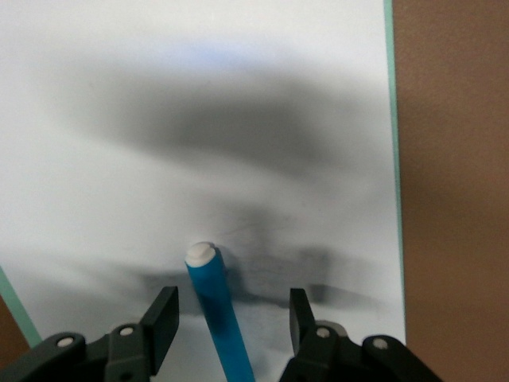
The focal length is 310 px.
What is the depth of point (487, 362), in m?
0.181
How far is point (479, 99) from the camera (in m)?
0.132
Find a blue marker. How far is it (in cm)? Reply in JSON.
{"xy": [203, 262], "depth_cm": 14.9}
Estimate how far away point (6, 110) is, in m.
0.137
